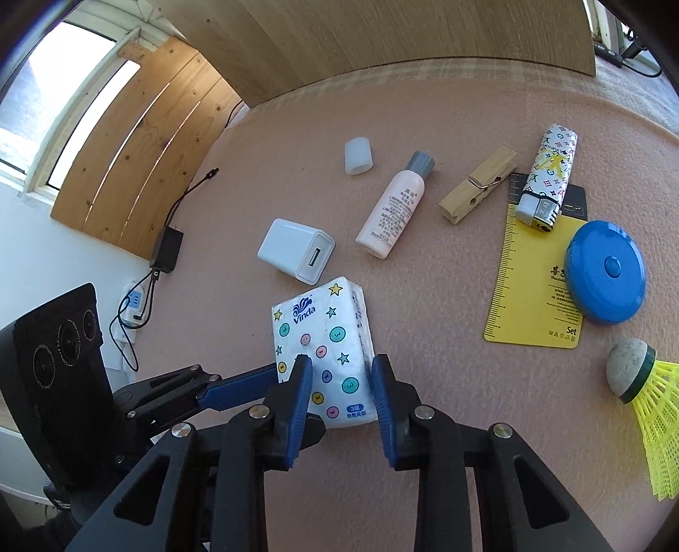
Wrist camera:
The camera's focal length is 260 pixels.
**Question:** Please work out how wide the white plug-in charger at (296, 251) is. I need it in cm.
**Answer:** Best guess: 3.4 cm.

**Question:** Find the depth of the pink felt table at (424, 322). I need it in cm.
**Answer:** The depth is 13.0 cm.

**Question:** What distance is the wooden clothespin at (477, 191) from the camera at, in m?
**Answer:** I'd say 0.119 m.

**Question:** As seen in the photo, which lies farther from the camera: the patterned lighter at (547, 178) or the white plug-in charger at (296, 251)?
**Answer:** My answer is the white plug-in charger.

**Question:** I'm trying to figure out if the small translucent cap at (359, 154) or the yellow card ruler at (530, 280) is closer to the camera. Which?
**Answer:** The yellow card ruler, it seems.

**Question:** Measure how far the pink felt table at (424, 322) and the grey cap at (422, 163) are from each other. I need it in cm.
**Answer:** Around 9.4 cm.

